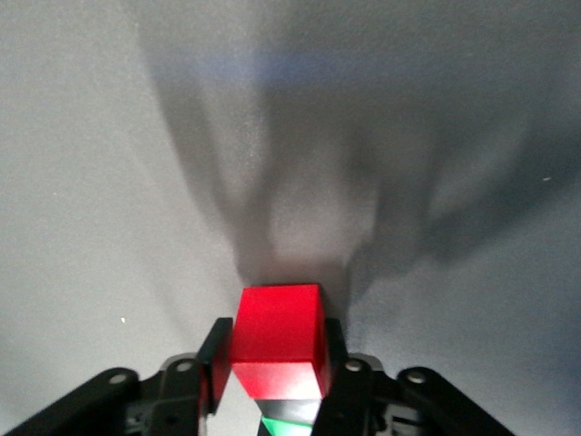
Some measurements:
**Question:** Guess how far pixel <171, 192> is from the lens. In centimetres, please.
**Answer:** 13.7 cm

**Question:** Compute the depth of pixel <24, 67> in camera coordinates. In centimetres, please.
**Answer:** 11.2 cm

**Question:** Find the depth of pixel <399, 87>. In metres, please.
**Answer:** 0.101 m

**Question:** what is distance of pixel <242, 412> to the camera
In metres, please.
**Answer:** 0.256 m

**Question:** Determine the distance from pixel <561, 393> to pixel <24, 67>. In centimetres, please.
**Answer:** 28.0 cm

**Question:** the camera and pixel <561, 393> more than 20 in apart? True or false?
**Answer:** false

